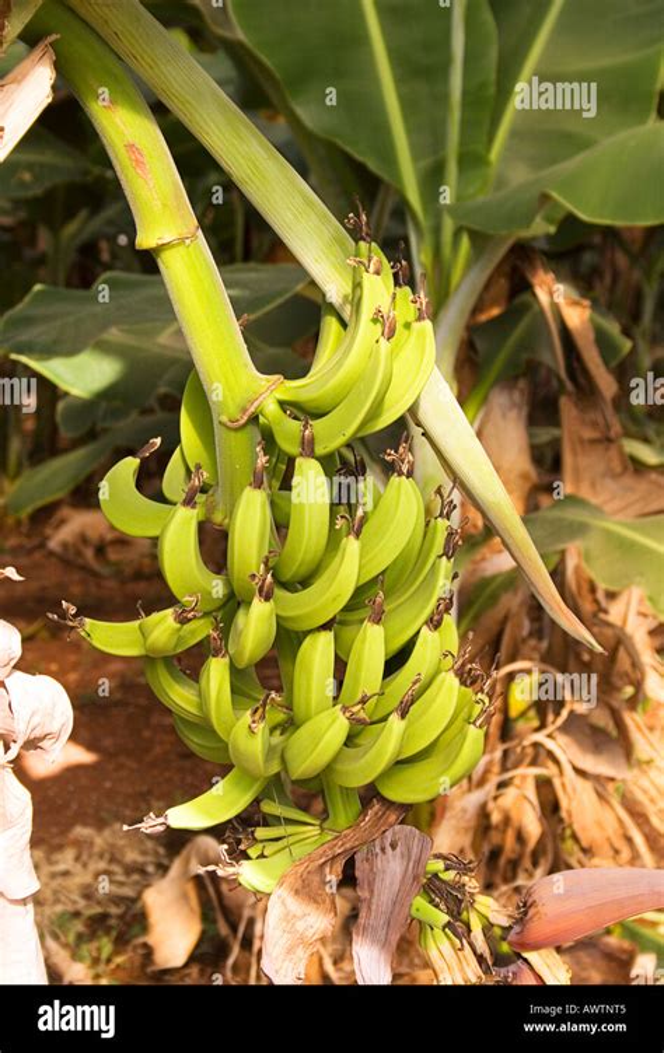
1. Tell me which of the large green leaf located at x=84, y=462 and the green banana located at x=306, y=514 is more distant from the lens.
The large green leaf, by depth.
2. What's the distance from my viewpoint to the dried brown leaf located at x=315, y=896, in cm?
181.4 cm from the camera.
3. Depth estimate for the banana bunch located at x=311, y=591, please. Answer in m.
Looks like 1.779 m.
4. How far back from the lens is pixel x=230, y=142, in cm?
175.7 cm from the camera.
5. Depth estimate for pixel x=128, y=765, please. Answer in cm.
The camera is 293.6 cm from pixel x=128, y=765.
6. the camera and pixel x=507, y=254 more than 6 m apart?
No
